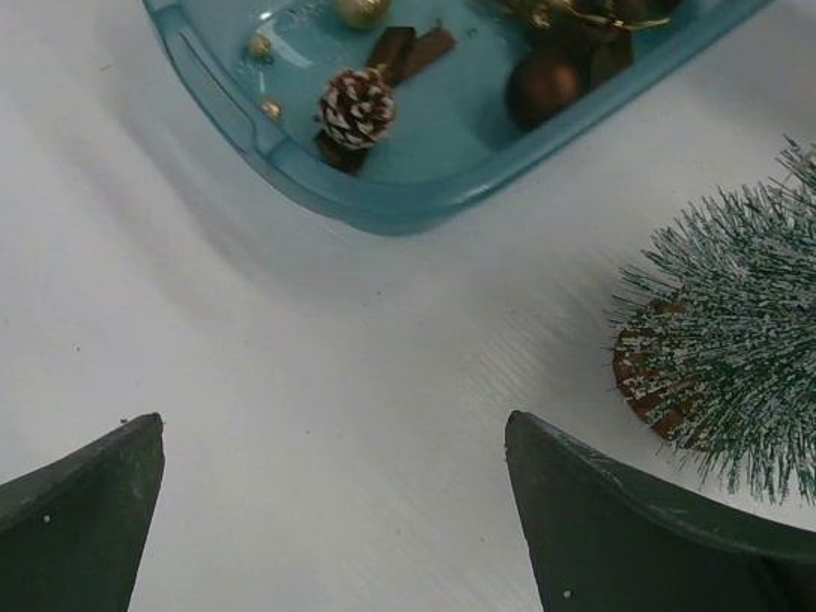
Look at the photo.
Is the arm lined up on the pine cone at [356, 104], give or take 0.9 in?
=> No
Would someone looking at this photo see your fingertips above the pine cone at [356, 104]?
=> No
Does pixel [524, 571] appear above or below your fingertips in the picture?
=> Below
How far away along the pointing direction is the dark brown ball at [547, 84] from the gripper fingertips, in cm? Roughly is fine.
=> Around 24 cm
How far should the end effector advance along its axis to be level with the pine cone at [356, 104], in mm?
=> Around 233 mm
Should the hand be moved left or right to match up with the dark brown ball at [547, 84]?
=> Right
